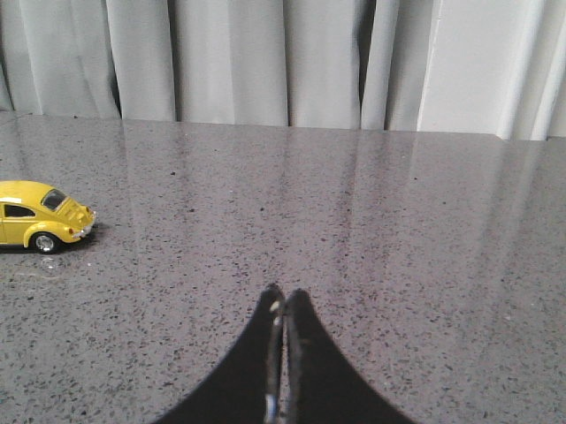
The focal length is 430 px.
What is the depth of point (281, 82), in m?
0.62
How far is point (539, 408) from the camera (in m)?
0.20
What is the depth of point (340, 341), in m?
0.24
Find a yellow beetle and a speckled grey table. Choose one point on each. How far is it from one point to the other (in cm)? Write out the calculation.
Yellow beetle: at (41, 226), depth: about 29.9 cm
Speckled grey table: at (398, 246), depth: about 33.2 cm
Gap in the image plane: about 25.4 cm
Depth gap = 33.2 - 29.9 = 3.3 cm
Total distance = sqrt(gap in the image plane^2 + depth gap^2) = sqrt(25.4^2 + 3.3^2) = 25.6 cm
